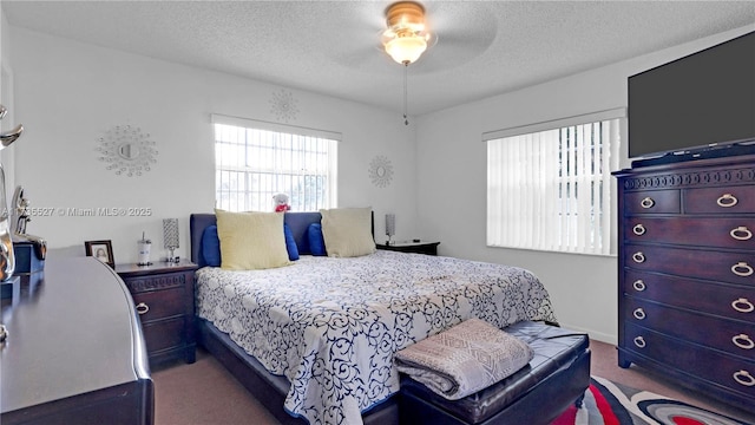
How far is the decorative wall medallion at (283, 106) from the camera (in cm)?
387.3
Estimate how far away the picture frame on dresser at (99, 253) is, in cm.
282.0
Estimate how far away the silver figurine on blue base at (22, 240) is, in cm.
119.7
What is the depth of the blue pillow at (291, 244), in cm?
343.6
